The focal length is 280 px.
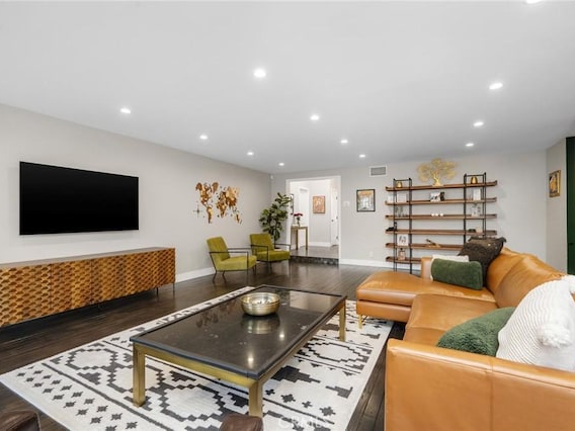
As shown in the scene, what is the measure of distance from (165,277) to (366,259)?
15.4 feet

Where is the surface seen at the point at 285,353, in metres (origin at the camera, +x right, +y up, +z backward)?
(-0.01, -0.82, -1.66)

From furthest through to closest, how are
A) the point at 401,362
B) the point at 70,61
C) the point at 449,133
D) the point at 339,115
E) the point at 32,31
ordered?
the point at 449,133 → the point at 339,115 → the point at 70,61 → the point at 32,31 → the point at 401,362

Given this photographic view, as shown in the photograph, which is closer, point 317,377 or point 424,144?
point 317,377

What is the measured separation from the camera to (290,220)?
817 cm

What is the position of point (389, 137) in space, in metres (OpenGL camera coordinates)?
(1.65, 1.27, -4.55)

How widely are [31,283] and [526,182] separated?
8110 millimetres

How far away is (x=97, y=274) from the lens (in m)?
3.52

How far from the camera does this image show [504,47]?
2153 mm

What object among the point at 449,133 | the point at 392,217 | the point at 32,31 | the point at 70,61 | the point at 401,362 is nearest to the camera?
the point at 401,362

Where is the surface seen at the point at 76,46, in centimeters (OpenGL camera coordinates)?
(-159, 128, -209)

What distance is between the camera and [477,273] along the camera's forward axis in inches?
112

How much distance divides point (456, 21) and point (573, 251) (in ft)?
14.8

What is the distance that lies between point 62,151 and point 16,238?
3.94 ft

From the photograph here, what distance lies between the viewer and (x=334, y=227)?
418 inches

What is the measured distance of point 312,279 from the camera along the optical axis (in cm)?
541

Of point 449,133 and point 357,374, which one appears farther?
point 449,133

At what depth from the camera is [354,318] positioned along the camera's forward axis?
3.32m

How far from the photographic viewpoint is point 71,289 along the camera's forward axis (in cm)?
324

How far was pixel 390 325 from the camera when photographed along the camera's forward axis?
123 inches

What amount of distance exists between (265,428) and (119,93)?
128 inches

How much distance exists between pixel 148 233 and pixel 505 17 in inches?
198

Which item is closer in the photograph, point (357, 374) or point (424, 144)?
point (357, 374)
